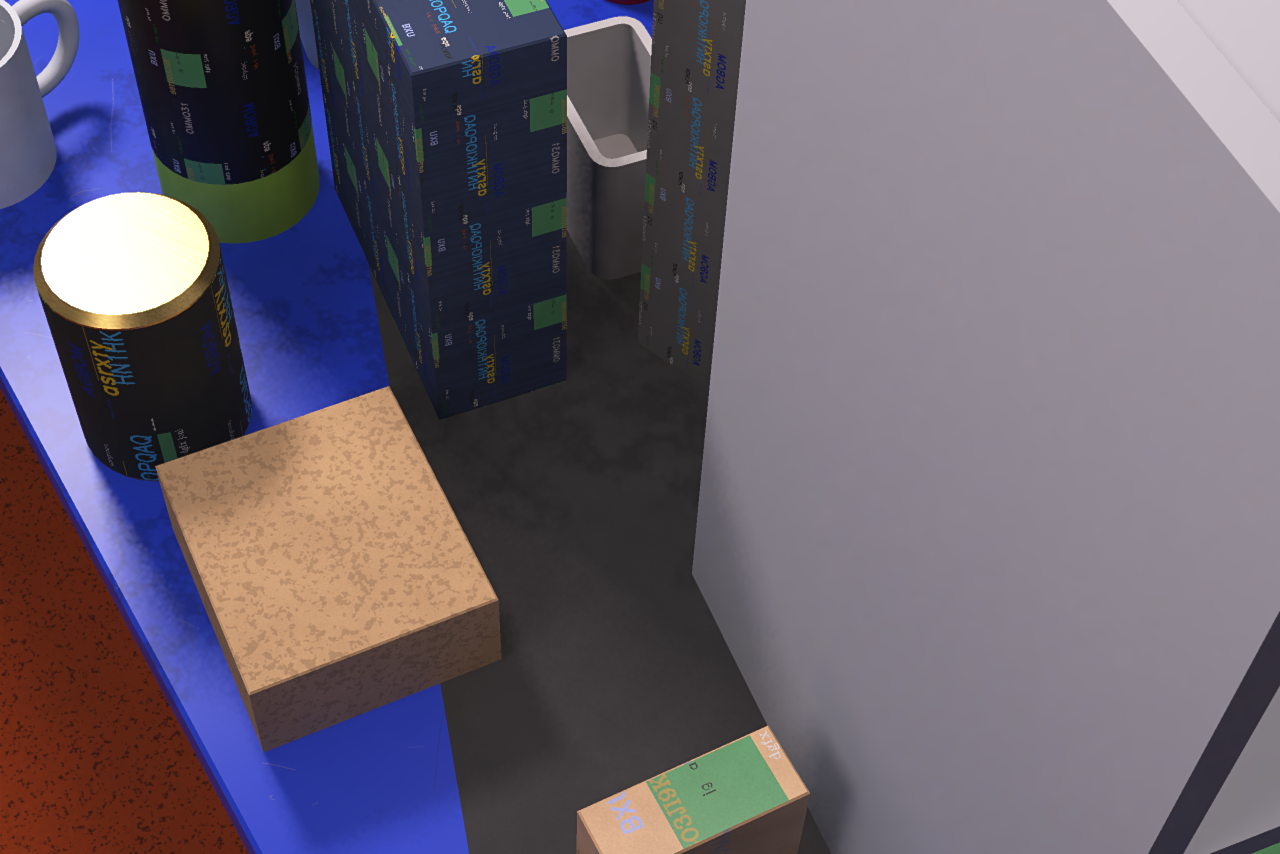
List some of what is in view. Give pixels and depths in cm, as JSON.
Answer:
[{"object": "box", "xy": [456, 182], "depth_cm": 77.0}]

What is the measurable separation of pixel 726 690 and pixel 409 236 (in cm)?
22.8

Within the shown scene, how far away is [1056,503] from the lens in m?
0.489

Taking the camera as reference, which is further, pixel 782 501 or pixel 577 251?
pixel 577 251

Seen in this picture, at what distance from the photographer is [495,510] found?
85.3 cm

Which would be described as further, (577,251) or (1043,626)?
(577,251)

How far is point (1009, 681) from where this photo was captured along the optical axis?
0.548 metres

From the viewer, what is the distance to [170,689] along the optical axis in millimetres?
797

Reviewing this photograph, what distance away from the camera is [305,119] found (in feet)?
3.021

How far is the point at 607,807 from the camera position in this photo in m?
0.675

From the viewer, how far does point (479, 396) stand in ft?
2.886

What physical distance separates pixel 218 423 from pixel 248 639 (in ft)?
0.404

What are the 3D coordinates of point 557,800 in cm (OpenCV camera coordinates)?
(-3.2, 14.6, 77.1)

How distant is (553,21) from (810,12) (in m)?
0.211

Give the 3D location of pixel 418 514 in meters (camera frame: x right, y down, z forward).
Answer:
(-0.089, 0.035, 0.794)

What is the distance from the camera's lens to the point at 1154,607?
0.456 meters

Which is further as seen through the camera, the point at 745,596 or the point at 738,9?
the point at 745,596

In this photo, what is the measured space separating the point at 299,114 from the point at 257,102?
0.034 meters
